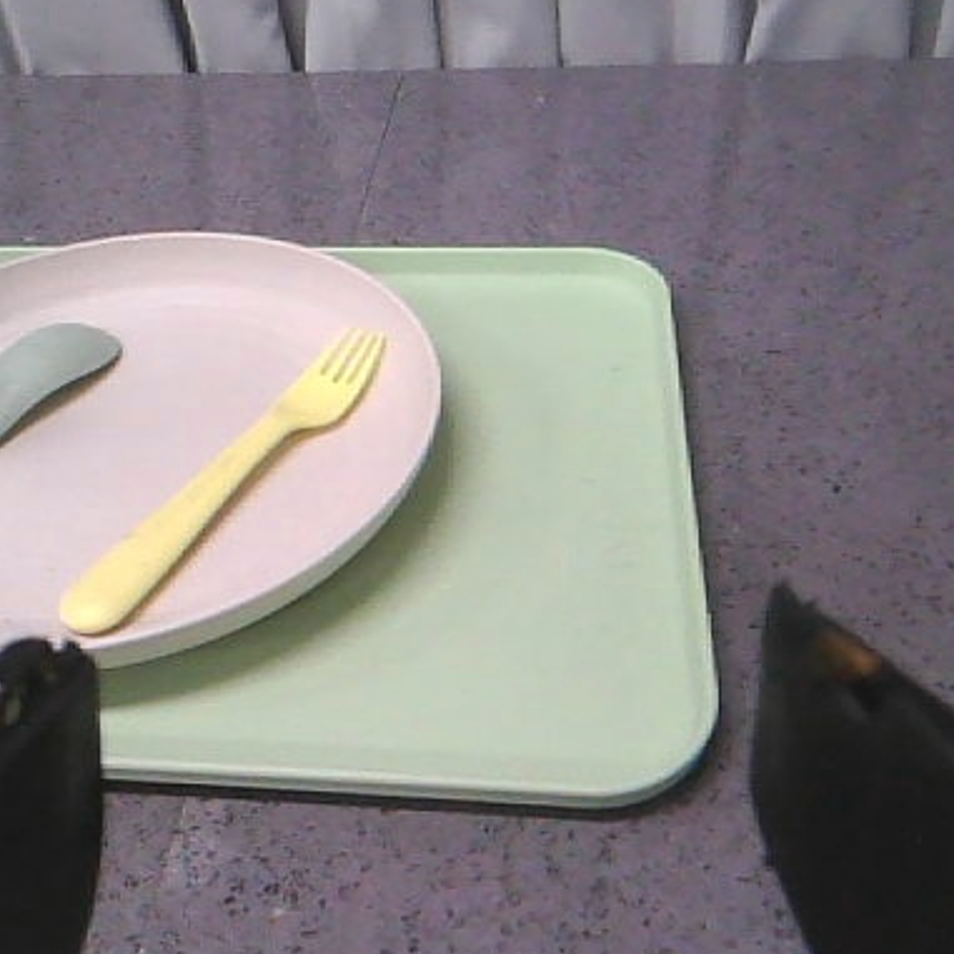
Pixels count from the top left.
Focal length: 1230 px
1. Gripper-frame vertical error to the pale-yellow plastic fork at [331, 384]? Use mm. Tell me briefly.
Shift 89 millimeters down.
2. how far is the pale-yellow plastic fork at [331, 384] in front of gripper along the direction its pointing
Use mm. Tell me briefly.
That'd be 324 millimeters.
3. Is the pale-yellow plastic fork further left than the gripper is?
Yes.
